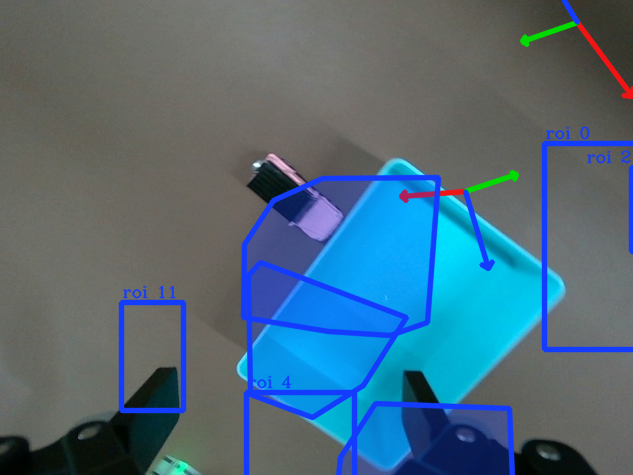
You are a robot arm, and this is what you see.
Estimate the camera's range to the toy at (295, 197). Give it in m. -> About 0.465m
